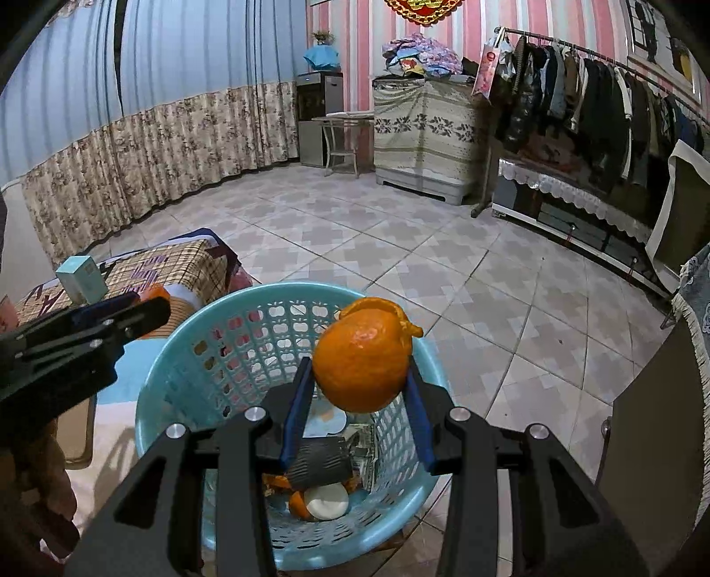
depth difference (the white disc at pixel (329, 502) farther than the orange peel at pixel (362, 360)): 16.4 cm
the dark wrapper at pixel (317, 464) distance from viewpoint: 26.1 cm
farther from lens, the spot at (582, 382) or the basket at pixel (178, 369): The spot at (582, 382)
lens-to-cabinet at pixel (422, 133) distance: 158.6 cm
spatial distance the orange peel at pixel (362, 360) to the basket at pixel (178, 369): 20.6 cm
